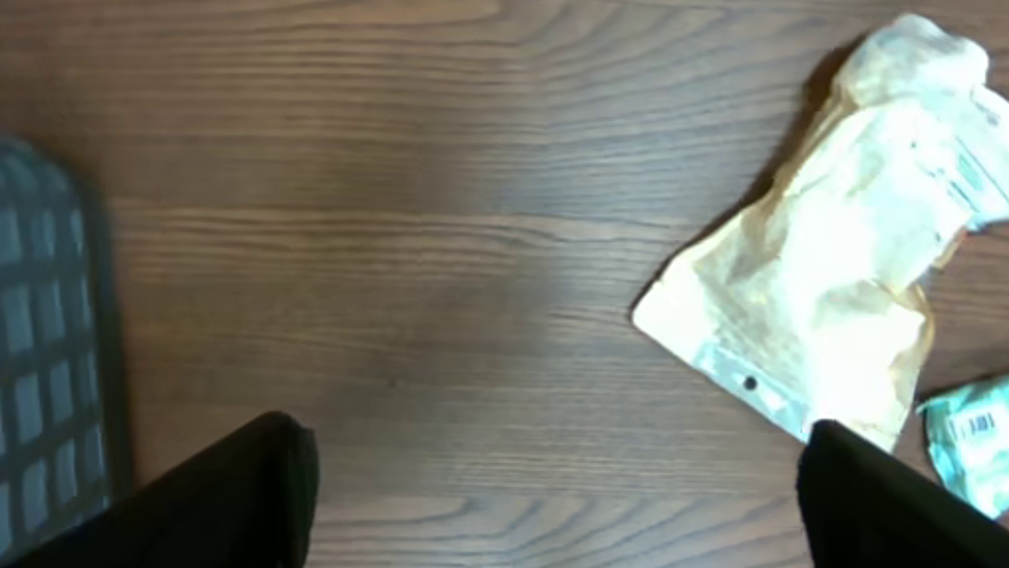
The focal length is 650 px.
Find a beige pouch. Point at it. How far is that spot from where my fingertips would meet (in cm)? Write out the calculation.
Where the fingertips would meet: pixel (543, 448), depth: about 9.5 cm
Beige pouch: pixel (783, 304), depth: about 33.6 cm
Ahead = object depth - fingertip depth = 33.6 - 9.5 = 24.1 cm
Right of the fingertips: about 12.3 cm
Down from the fingertips: about 1.1 cm
Straight-line distance = sqrt(ahead^2 + right^2 + down^2) = sqrt(24.1^2 + 12.3^2 + 1.1^2) = 27.1 cm
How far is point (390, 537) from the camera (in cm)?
36.5
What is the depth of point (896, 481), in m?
0.073
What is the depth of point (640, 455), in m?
0.372
